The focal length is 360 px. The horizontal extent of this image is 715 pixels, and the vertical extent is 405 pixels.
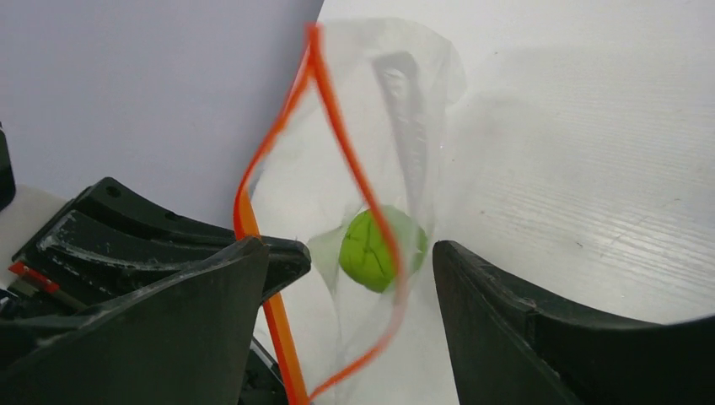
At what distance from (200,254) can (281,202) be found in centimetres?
40.7

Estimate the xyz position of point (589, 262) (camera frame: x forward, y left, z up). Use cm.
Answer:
(30.0, -19.6, -5.1)

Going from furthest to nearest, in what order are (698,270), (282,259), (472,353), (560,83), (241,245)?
(560,83)
(698,270)
(282,259)
(241,245)
(472,353)

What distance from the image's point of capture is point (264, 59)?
642mm

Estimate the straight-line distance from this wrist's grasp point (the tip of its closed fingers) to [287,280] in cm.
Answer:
7.5

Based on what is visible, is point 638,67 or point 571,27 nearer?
point 638,67

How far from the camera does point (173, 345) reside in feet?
0.24

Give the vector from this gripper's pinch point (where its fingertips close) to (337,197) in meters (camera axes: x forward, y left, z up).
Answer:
(0.363, 0.021, 0.022)

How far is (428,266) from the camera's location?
0.40 meters

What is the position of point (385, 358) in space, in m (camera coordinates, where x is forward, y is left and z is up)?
(0.410, -0.035, -0.178)

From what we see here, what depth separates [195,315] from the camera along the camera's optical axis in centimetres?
8.5

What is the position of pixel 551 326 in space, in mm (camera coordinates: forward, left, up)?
(63, -35, -22)

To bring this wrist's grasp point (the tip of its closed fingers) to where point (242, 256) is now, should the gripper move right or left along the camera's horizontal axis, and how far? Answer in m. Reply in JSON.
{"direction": "left", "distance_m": 0.035}

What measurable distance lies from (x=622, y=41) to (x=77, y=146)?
658 mm

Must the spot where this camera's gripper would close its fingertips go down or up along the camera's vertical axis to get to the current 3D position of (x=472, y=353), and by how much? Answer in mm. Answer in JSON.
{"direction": "down", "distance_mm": 25}

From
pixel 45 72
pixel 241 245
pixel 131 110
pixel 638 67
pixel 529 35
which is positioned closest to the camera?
pixel 241 245

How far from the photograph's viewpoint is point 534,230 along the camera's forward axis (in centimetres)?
33.3

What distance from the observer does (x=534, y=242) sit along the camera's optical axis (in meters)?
0.33

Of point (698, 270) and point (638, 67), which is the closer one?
point (698, 270)

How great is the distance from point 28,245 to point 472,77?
0.41 m

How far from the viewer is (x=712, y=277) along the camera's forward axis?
251mm

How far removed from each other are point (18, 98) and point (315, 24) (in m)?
0.46

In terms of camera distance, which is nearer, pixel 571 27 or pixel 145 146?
pixel 571 27

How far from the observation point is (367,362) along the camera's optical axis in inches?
16.76

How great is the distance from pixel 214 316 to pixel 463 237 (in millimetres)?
320

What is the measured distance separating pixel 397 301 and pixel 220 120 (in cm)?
43.1

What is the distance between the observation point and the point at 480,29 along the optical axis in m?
0.42
